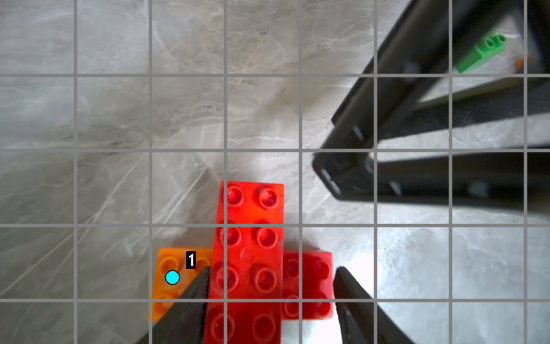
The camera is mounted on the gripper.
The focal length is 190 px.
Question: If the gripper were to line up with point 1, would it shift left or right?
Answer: left

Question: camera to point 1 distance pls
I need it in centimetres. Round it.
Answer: 10 centimeters

